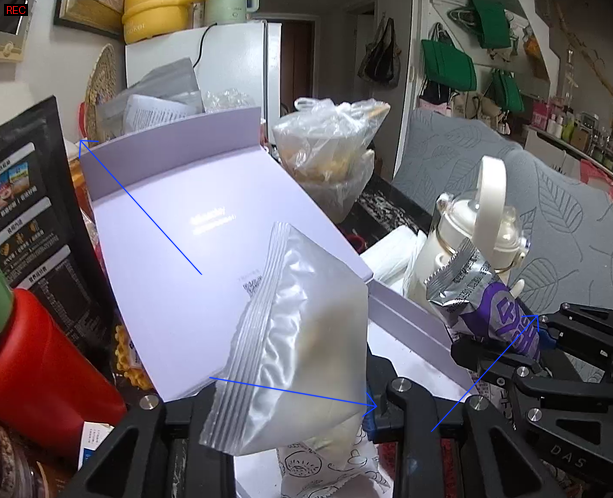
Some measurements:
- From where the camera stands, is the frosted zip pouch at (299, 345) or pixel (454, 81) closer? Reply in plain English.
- The frosted zip pouch at (299, 345).
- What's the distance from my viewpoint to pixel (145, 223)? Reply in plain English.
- Pixel (145, 223) sits about 21.5 cm away.
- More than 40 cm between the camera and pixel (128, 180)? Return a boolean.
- False
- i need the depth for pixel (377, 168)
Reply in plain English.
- I'd estimate 217.4 cm.
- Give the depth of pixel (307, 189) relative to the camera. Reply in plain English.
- Roughly 37.0 cm.
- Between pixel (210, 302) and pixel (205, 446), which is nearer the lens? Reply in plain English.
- Pixel (205, 446) is in front.
